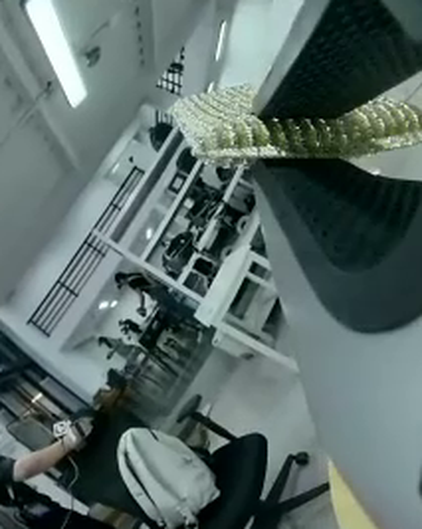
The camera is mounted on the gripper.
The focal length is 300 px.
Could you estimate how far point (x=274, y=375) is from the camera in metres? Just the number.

2.68

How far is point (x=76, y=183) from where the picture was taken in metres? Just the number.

3.52

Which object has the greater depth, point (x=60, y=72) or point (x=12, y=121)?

point (x=12, y=121)

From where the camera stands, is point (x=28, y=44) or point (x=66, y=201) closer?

point (x=28, y=44)

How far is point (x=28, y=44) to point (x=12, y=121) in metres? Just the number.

0.71

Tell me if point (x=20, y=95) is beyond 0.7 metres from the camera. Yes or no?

yes

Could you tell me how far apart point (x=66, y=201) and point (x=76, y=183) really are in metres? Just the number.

0.27

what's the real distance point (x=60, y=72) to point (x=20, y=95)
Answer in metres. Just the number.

0.49

